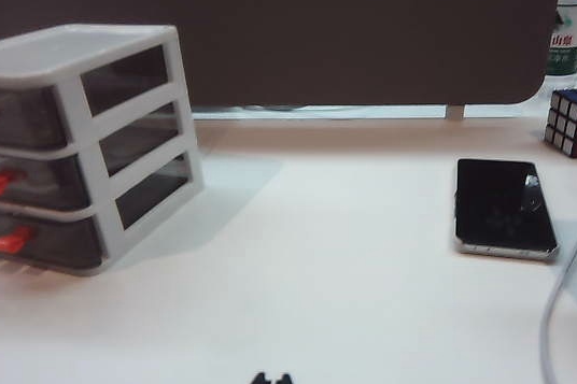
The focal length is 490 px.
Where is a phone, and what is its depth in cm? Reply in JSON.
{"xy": [502, 215], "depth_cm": 41.9}
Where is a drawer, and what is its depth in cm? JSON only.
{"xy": [69, 245], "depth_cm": 37.7}
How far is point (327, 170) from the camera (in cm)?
53.6
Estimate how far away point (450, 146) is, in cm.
57.6
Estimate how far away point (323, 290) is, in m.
0.36
